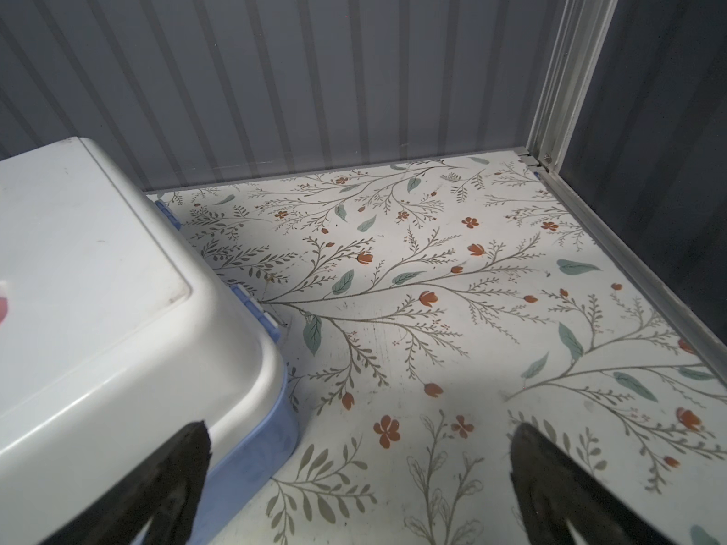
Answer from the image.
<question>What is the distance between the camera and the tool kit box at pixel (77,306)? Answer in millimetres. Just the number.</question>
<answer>119</answer>
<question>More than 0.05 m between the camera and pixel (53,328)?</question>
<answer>Yes.</answer>
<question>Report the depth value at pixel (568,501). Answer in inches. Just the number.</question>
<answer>2.8</answer>
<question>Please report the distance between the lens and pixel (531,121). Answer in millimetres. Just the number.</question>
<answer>435</answer>
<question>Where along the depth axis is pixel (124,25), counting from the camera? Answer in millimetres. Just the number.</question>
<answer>338</answer>
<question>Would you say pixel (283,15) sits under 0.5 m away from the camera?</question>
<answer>Yes.</answer>
